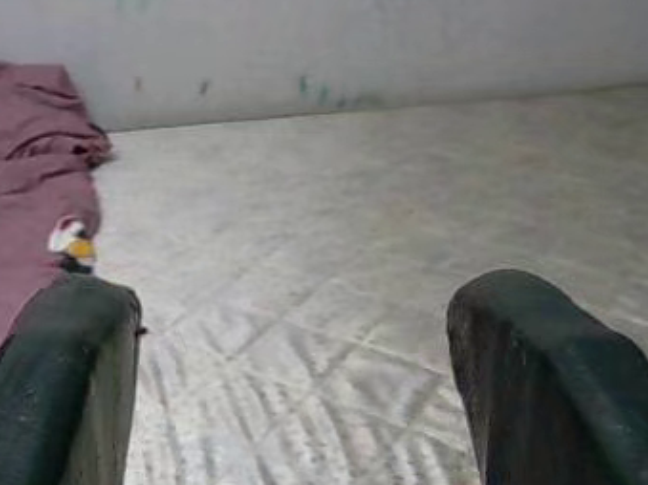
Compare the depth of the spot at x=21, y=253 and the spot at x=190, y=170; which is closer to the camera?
The spot at x=21, y=253.
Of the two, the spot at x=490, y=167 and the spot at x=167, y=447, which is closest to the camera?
The spot at x=167, y=447.
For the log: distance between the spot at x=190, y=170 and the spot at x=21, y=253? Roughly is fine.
349 mm.
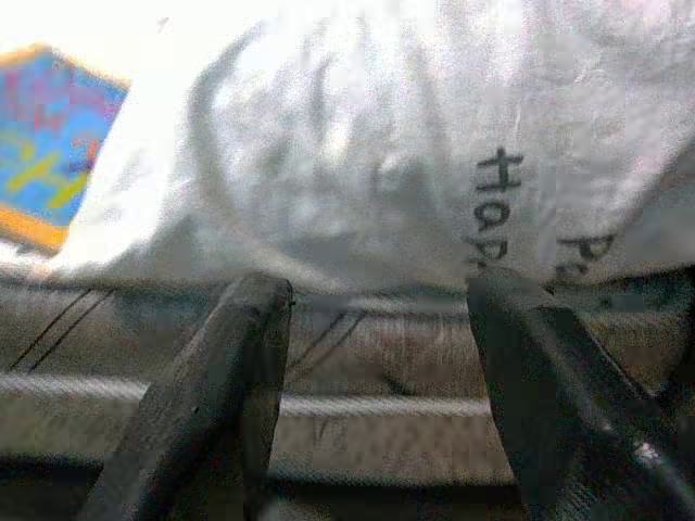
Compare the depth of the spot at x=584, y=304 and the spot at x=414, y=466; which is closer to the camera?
The spot at x=584, y=304.
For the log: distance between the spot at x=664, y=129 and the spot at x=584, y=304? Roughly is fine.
106 mm.
